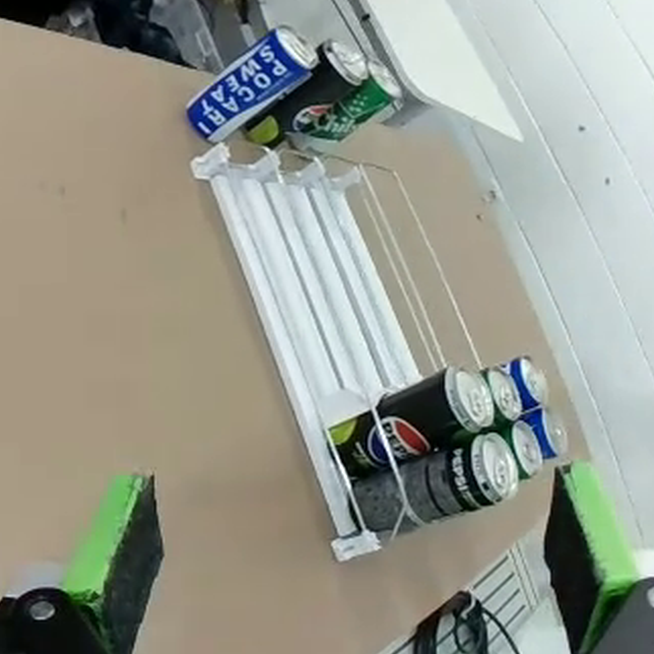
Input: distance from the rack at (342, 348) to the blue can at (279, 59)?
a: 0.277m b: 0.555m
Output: a: 0.277m
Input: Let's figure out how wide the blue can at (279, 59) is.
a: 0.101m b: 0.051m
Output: b: 0.051m
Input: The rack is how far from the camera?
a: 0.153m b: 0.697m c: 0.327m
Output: b: 0.697m
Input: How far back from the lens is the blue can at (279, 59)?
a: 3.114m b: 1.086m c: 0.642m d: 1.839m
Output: c: 0.642m
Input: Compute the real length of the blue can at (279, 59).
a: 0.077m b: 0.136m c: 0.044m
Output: b: 0.136m
